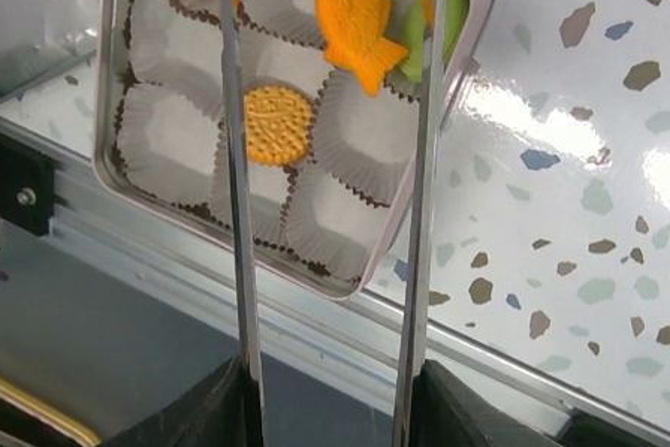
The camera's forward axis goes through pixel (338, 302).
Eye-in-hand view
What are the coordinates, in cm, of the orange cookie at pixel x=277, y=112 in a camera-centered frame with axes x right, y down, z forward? -3.3, -10.4, 32.4
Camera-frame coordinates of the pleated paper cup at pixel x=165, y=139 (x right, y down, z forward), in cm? -11.3, -10.6, 38.4
